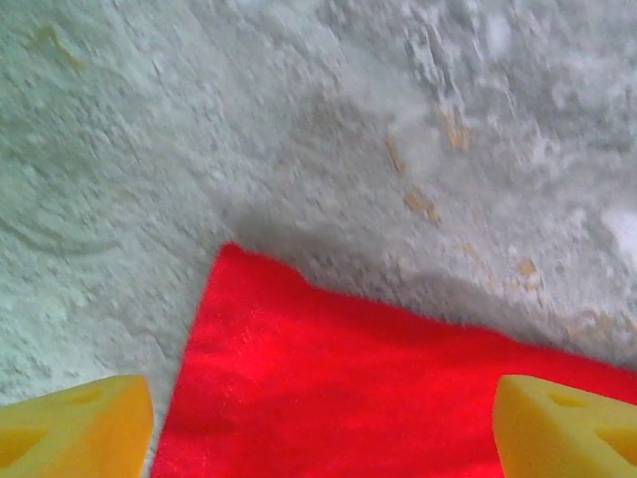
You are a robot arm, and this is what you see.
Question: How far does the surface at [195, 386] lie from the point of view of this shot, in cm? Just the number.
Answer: 12.7

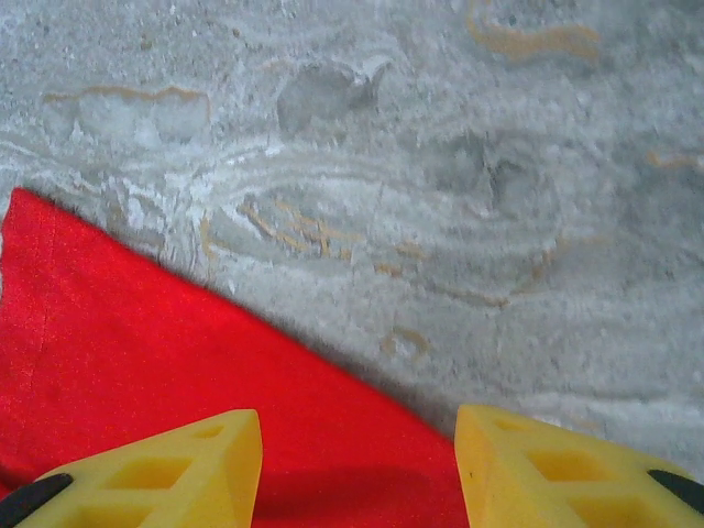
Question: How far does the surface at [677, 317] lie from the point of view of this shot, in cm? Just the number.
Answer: 11.2

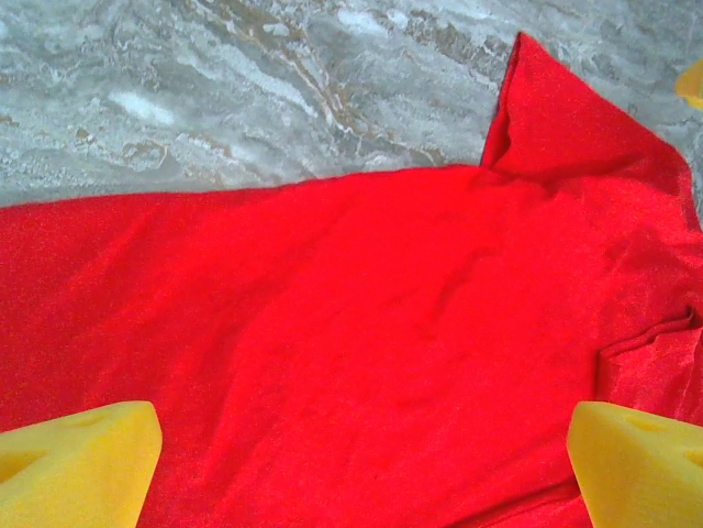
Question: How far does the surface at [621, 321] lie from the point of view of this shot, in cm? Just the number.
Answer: 38.4

